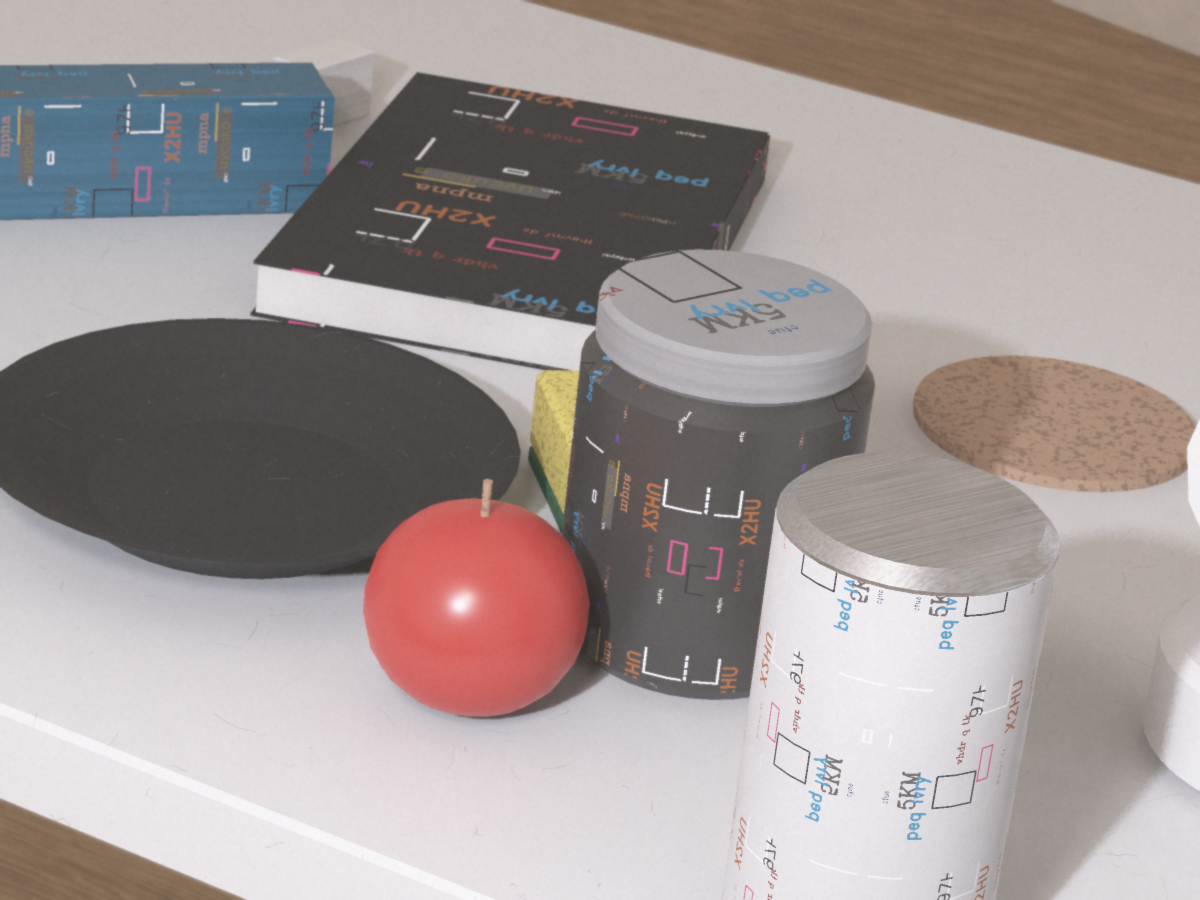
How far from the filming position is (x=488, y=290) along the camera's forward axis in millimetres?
1097

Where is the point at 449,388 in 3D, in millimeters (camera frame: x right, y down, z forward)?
(-47, -19, 1022)

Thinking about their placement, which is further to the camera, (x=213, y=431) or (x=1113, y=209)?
(x=1113, y=209)

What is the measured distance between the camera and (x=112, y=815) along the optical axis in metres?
0.859

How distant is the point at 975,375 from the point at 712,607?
0.256 m

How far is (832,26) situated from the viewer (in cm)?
424.9

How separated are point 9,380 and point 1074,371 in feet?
1.209

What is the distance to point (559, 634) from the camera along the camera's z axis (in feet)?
2.834

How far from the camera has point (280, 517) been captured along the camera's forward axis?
0.970 metres

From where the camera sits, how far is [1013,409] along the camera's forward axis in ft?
3.582

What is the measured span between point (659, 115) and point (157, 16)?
24.1 centimetres

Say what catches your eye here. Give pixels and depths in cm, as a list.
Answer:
- book (502, 218): 115.5 cm
- jar (702, 453): 86.7 cm

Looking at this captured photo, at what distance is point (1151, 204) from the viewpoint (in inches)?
50.78

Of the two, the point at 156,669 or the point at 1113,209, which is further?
the point at 1113,209

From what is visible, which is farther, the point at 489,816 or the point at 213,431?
the point at 213,431

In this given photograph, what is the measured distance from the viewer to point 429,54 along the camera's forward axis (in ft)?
4.473

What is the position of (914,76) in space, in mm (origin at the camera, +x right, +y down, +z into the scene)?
(396, -471, 4102)

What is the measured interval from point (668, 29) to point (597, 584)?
3323mm
